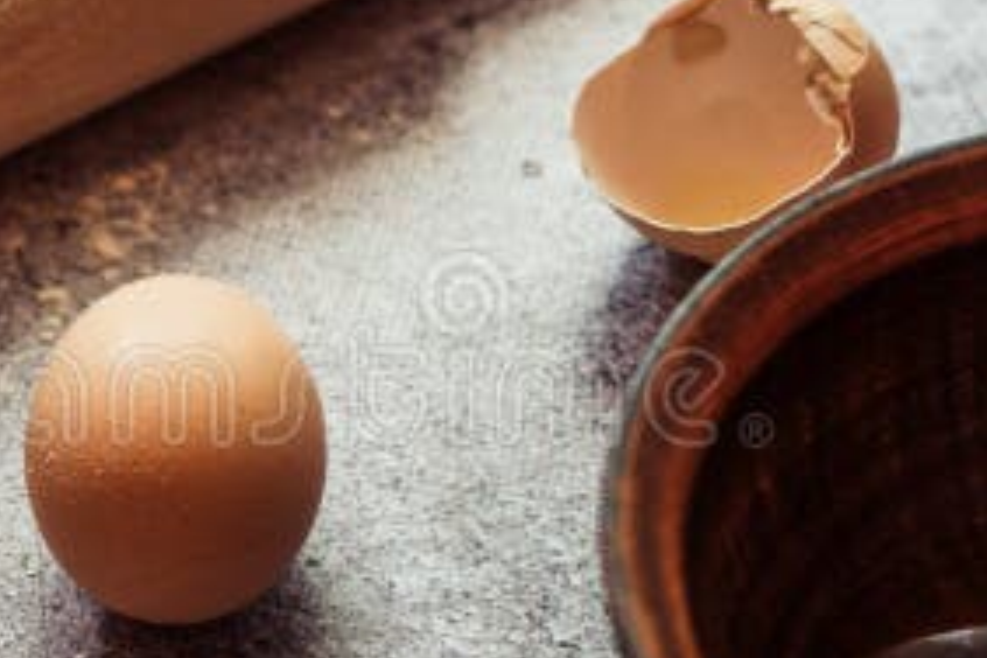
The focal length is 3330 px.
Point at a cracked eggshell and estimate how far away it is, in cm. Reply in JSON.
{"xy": [733, 113], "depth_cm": 52.3}
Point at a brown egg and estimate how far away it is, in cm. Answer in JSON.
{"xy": [176, 449], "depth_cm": 46.0}
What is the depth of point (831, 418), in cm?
44.1
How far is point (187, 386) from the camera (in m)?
0.460
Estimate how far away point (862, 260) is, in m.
0.428
